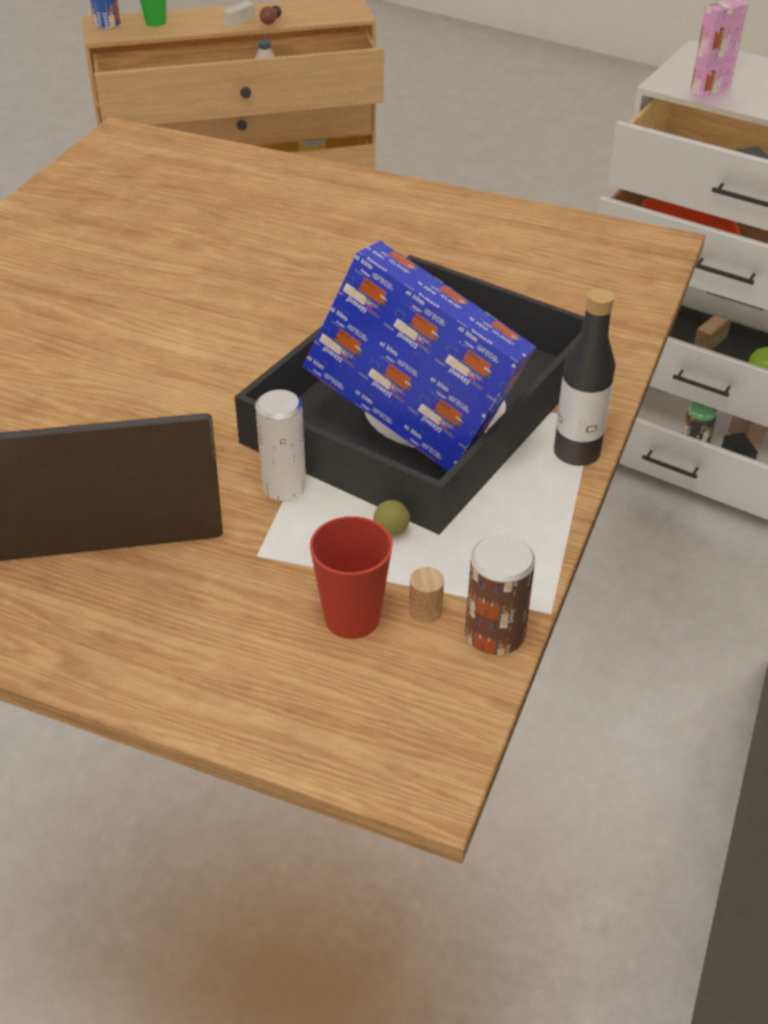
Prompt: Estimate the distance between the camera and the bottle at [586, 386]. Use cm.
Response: 142cm

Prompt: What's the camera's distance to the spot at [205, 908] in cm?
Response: 206cm

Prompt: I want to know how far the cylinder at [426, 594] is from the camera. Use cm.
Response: 128cm

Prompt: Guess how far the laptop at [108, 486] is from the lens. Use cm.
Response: 130cm

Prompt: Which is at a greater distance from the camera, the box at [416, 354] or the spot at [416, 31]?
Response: the spot at [416, 31]

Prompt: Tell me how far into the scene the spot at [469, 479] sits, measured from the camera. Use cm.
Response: 143cm

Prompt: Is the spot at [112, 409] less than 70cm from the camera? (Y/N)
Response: N

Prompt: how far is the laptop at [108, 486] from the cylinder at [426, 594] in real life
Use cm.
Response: 36cm

